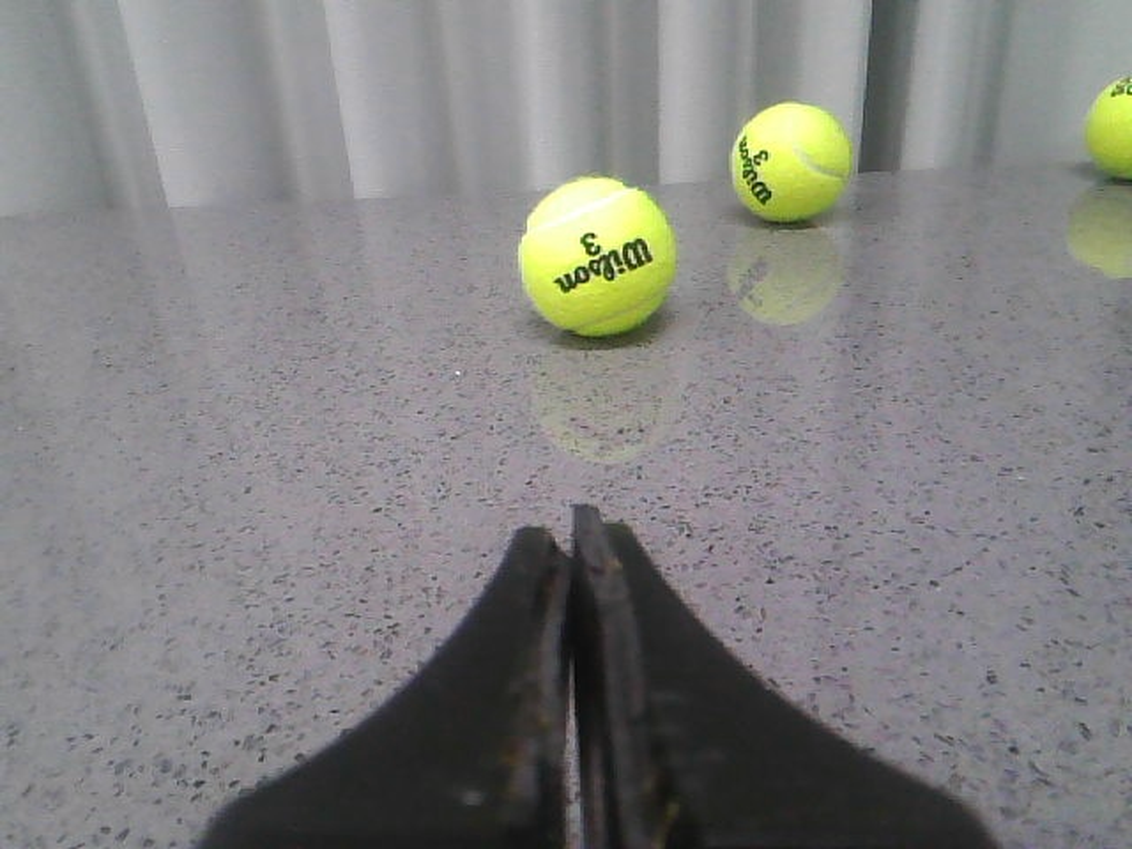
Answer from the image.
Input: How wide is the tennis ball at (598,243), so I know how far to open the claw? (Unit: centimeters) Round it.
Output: 6 centimeters
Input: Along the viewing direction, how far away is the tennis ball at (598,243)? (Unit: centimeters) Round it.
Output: 33 centimeters
